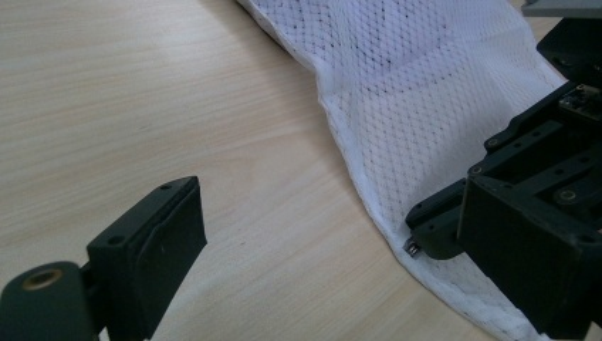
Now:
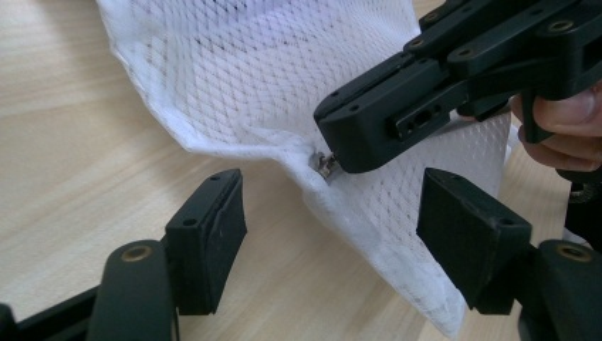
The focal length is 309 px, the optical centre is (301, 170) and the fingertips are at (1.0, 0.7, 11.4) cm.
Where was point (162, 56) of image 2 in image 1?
[348, 104]
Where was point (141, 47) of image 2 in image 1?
[336, 98]
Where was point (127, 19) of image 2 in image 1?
[330, 81]
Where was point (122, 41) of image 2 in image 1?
[326, 95]
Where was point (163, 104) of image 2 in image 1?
[348, 136]
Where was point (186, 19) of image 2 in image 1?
[354, 76]
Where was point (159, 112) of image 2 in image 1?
[342, 145]
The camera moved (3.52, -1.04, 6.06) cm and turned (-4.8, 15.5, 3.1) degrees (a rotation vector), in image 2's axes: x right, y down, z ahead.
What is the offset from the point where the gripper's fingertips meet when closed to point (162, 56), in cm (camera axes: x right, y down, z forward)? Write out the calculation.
Match in image 1: (348, 104)
Lens distortion: small
With the camera's turn undone = (348, 104) rotated by (4.8, -15.5, -3.1) degrees = (260, 76)
Disparity in x = 260 − 162 = 98 px
Pixels from centre = 260 − 301 = -41 px
Depth = (focal length × move right − pixels from centre × move ahead) ÷ disparity = (309 × 3.52 − (-41) × 6.06) ÷ 98 = (1087.68 − (-248.46)) ÷ 98 = 1336.14 ÷ 98 = 13.6 cm
Right of the camera = (x − centre x) × depth ÷ focal length = (162 − 301) × 13.6 ÷ 309 = -6.1 cm
Down from the camera = (y − centre y) × depth ÷ focal length = (56 − 170) × 13.6 ÷ 309 = -5.0 cm
Offset = (right, down, depth) − fingertips = (-6.1, -5.0, 13.6) − (1.0, 0.7, 11.4) = (-7.1, -5.7, 2.2) cm
Between the fingers? no
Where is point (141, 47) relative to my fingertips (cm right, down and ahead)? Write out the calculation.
Match in image 1: (336, 98)
Lens distortion: small
With the camera's turn undone = (336, 98) rotated by (4.8, -15.5, -3.1) degrees = (247, 70)
Disparity in x = 247 − 141 = 106 px
Pixels from centre = 247 − 301 = -54 px
Depth = (focal length × move right − pixels from centre × move ahead) ÷ disparity = (309 × 3.52 − (-54) × 6.06) ÷ 106 = (1087.68 − (-327.24)) ÷ 106 = 1414.92 ÷ 106 = 13.3 cm
Right of the camera = (x − centre x) × depth ÷ focal length = (141 − 301) × 13.3 ÷ 309 = -6.9 cm
Down from the camera = (y − centre y) × depth ÷ focal length = (47 − 170) × 13.3 ÷ 309 = -5.3 cm
Offset = (right, down, depth) − fingertips = (-6.9, -5.3, 13.3) − (1.0, 0.7, 11.4) = (-7.9, -6.0, 1.9) cm
Between the fingers? no
